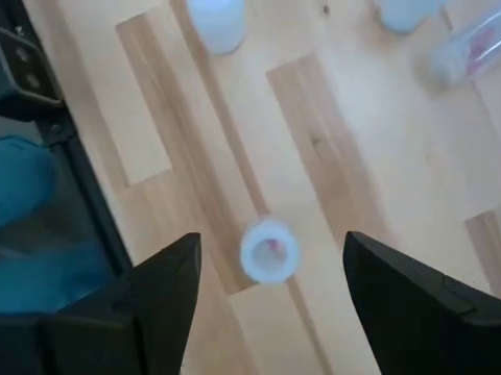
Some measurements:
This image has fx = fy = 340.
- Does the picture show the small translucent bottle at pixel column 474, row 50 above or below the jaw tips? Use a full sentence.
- The small translucent bottle at pixel column 474, row 50 appears above the jaw tips in the picture.
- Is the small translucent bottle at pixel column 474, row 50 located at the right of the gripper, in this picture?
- yes
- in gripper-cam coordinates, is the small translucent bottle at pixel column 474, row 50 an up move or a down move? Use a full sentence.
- Shift up, then it points at the small translucent bottle at pixel column 474, row 50.
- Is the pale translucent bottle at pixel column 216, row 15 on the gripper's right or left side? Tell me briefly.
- The pale translucent bottle at pixel column 216, row 15? left.
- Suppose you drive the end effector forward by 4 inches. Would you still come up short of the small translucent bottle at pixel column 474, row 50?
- yes
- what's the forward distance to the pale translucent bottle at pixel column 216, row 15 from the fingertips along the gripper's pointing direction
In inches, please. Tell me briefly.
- 4.5 inches more.
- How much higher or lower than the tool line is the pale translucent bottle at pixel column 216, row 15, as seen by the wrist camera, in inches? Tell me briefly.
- 3.2 inches up in the tool frame.
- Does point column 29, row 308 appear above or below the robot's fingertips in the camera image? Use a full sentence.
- Point column 29, row 308 appears below the robot's fingertips in the camera image.
